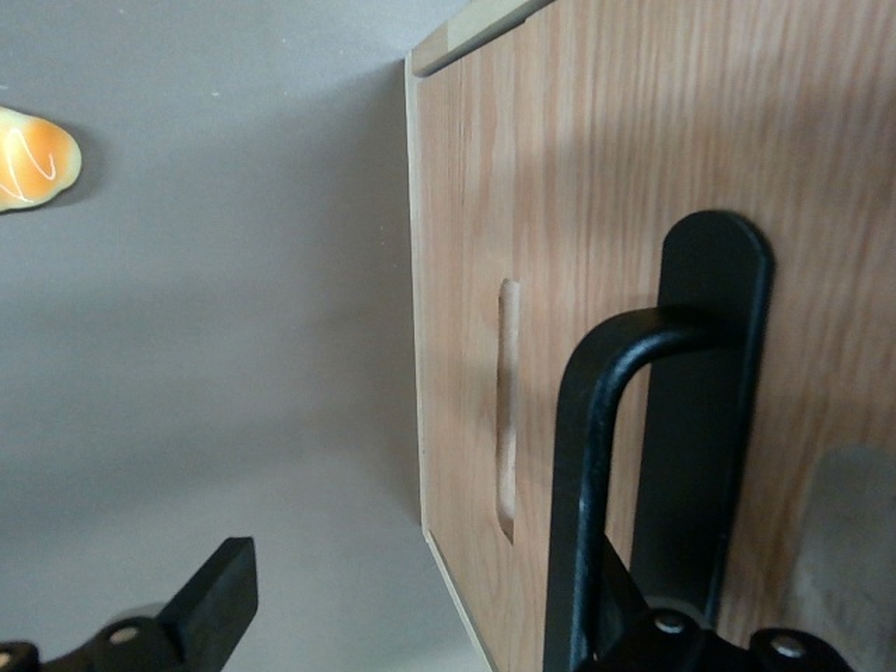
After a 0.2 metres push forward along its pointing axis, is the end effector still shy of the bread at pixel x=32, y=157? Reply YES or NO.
NO
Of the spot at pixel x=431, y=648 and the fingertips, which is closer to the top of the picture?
The fingertips
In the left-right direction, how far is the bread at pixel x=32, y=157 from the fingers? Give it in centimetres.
Left by 19 centimetres
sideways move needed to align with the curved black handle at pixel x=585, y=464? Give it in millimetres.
Right by 40 millimetres
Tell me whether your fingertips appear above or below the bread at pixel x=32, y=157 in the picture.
Below
